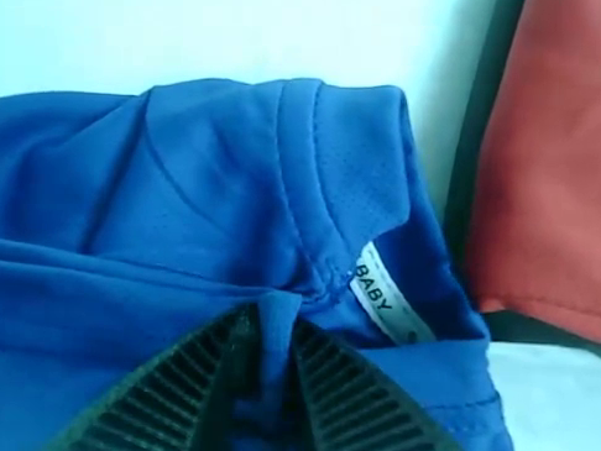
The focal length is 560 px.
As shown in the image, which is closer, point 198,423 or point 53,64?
point 198,423

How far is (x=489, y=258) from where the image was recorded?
0.115 metres

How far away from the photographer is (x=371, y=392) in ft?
0.323

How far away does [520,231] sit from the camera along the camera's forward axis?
112 millimetres

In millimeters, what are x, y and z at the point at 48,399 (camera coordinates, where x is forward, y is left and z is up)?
(121, 55, -38)

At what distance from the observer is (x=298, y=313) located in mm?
127

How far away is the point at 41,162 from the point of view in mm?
136

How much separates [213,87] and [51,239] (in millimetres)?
54

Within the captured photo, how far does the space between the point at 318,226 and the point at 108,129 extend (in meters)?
0.057

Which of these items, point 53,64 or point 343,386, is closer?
point 343,386

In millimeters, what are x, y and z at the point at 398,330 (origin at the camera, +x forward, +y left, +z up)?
(129, -23, -25)

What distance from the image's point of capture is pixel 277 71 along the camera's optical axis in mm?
154

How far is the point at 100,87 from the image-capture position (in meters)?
0.148

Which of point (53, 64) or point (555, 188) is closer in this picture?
point (555, 188)

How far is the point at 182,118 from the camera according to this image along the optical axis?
135 millimetres

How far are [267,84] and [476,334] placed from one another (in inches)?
2.97

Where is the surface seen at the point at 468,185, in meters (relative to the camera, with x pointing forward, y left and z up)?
(0.138, -0.041, 0.010)

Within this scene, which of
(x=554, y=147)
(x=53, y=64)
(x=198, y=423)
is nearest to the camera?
(x=198, y=423)

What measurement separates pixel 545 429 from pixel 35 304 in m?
0.126

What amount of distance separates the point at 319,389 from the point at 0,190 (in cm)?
9.2

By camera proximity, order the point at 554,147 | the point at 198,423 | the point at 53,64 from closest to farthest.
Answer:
the point at 198,423 < the point at 554,147 < the point at 53,64

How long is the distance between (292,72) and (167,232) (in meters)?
0.058

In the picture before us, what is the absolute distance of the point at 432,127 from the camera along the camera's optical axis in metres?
0.154
